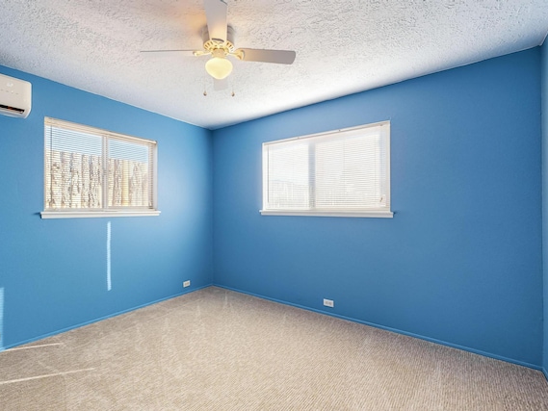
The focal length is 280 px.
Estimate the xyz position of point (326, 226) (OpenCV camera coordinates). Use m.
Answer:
(0.61, 0.25, 3.37)

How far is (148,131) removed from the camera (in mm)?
3684

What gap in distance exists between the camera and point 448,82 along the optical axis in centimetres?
260

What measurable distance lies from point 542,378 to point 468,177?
1.58 m

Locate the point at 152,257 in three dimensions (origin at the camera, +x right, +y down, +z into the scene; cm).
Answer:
(-160, 68, 372)

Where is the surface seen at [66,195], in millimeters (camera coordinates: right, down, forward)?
(-2208, -102, 2997)

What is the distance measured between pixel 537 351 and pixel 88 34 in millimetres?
4106

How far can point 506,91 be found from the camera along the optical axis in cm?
234

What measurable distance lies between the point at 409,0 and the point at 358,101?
1410 millimetres

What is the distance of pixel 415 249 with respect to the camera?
9.07 ft

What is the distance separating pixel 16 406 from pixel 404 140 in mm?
3649

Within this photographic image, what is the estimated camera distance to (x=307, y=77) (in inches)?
108

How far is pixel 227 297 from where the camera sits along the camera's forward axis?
156 inches

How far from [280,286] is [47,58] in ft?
11.0

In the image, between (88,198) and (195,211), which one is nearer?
(88,198)

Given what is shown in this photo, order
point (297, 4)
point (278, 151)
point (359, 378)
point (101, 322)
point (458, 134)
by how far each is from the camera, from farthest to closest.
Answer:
point (278, 151), point (101, 322), point (458, 134), point (359, 378), point (297, 4)

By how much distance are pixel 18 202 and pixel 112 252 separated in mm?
1025

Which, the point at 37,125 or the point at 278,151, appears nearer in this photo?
the point at 37,125

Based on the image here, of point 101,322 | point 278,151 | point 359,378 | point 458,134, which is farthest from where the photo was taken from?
point 278,151

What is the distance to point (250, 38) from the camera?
208 cm

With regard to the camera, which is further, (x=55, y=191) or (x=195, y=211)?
(x=195, y=211)

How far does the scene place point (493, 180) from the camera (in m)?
2.38

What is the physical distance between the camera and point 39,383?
201 centimetres
